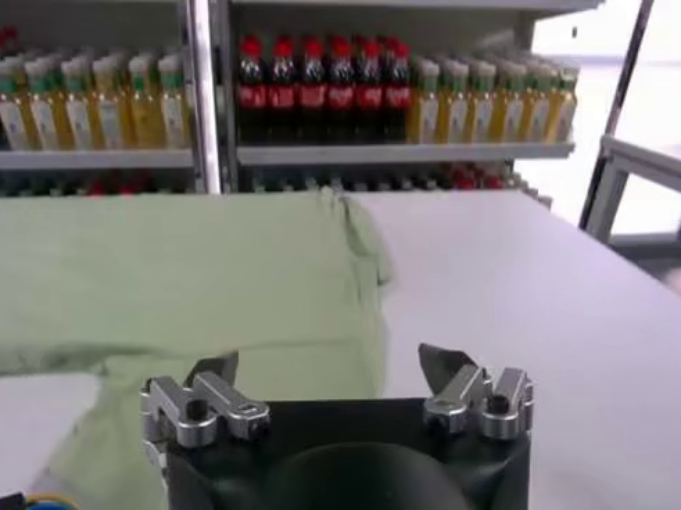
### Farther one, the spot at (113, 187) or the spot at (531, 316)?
I think the spot at (113, 187).

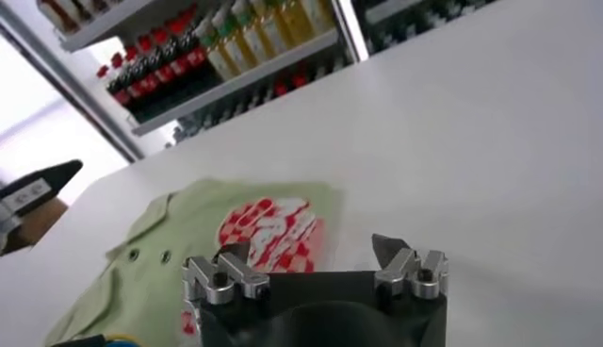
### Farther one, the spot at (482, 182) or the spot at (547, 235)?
I think the spot at (482, 182).

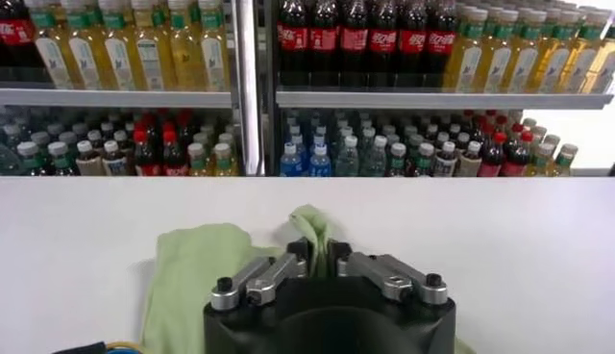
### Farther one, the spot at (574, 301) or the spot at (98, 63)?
I think the spot at (98, 63).

